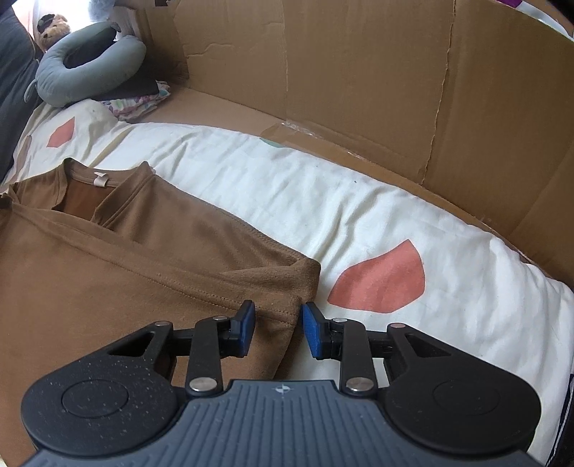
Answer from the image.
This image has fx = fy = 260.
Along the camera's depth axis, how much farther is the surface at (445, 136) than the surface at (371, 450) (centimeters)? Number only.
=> 16.6
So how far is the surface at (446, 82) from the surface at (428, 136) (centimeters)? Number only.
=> 6.3
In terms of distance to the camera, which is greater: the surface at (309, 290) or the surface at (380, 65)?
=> surface at (380, 65)
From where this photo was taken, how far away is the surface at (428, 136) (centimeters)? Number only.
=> 21.8
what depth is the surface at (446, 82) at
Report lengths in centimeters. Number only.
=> 16.3
